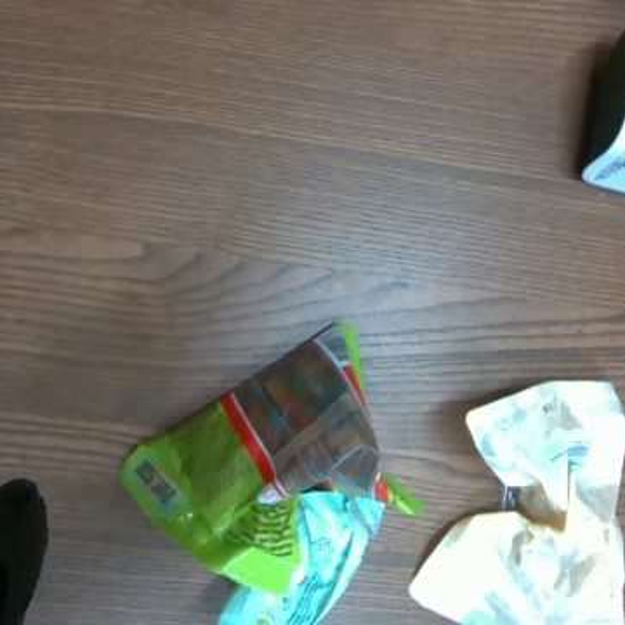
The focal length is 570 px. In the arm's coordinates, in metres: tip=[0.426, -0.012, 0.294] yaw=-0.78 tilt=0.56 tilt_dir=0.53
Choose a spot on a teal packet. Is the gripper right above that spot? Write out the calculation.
Teal packet: at (341, 519)
Where the gripper would land: (264, 402)
Gap right in the picture ~ 0.046 m
Gap up in the picture ~ -0.070 m
Picture right, in the arm's axes = (cos(yaw), sin(yaw)) = (cos(-0.78), sin(-0.78)) = (0.711, -0.703)
Picture up, in the arm's axes = (-sin(yaw), cos(yaw)) = (0.703, 0.711)
Move = gap right * picture right + gap up * picture up = 0.046 * (0.711, -0.703) + (-0.070) * (0.703, 0.711) = (-0.017, -0.082) m
Target = tip + move = (0.426, -0.012) + (-0.017, -0.082) = (0.409, -0.094) m
Distance to move = sqrt((-0.017)**2 + (-0.082)**2) = 0.084 m
Lined up (within 0.02 m)? 0.084 >= 0.02, so no
